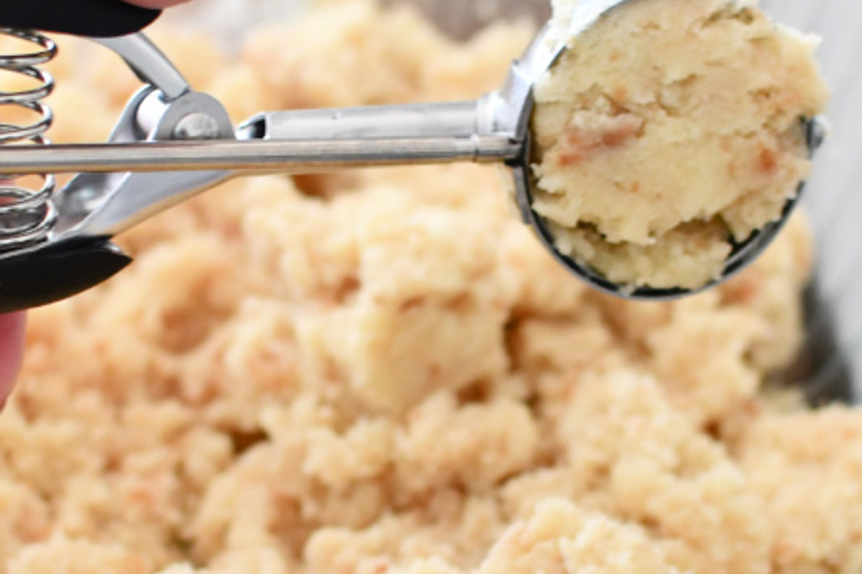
> will need to grip the cookie dough ball seen at (672, 135), how wide is it
In centimeters, please. Digits only.
4.1
> What's the camera depth reading for the cookie dough ball seen at (672, 135)? In centimeters, please. Digits only.
27.1
